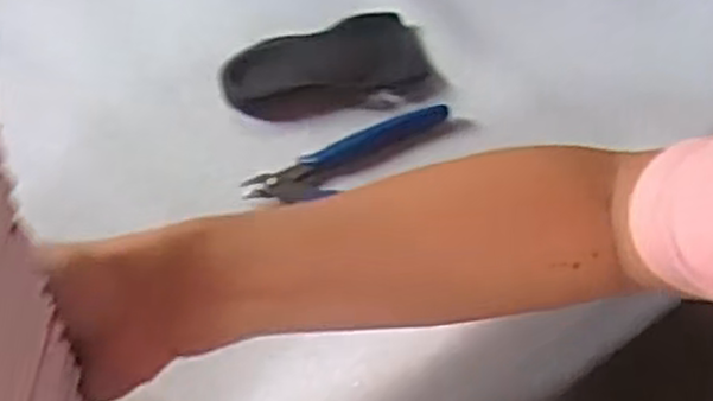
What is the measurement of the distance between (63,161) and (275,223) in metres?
0.19

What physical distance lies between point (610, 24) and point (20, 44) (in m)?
0.36

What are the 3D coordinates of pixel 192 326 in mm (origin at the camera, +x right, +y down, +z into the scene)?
(-62, 48, 355)

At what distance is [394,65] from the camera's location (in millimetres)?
533

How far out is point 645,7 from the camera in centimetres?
56.1

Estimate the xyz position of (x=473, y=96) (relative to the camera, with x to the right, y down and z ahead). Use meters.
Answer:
(0.069, -0.061, 0.530)

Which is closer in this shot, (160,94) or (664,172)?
(664,172)

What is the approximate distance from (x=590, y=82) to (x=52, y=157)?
0.31 meters

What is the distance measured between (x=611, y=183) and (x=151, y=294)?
19.0 centimetres

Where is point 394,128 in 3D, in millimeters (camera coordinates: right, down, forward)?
(21, -40, 509)

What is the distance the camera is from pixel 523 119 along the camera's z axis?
523 millimetres

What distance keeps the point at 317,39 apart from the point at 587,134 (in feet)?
0.55

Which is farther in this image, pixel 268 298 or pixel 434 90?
pixel 434 90

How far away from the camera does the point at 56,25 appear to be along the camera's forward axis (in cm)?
57.8

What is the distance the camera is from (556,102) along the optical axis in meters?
0.53

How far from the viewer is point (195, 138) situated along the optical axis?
1.715 feet

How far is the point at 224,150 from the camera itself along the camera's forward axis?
0.52m

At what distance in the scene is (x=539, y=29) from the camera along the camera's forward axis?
21.99 inches

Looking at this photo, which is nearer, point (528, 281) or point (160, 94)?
point (528, 281)

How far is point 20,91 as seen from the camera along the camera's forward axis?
54.1 cm

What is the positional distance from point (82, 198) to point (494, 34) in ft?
0.85
